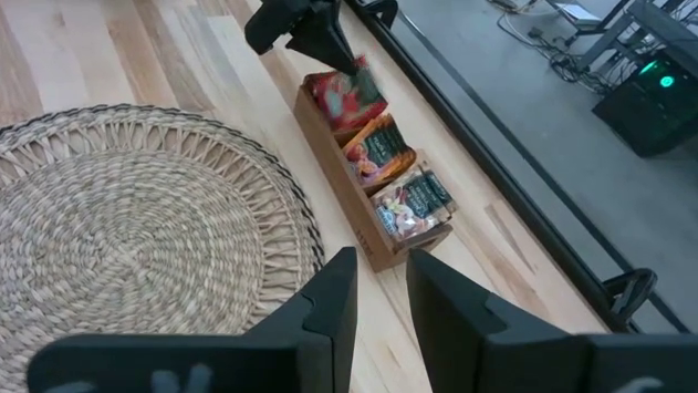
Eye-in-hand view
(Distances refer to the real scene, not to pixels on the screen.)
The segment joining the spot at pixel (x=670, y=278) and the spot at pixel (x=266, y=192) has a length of 2.18 meters.
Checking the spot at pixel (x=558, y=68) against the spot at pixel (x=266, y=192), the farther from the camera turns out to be the spot at pixel (x=558, y=68).
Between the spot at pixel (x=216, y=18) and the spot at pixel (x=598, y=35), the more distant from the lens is the spot at pixel (x=598, y=35).
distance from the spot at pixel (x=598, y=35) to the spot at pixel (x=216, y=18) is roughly 3.35 meters
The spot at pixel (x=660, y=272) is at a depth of 1.74 meters.
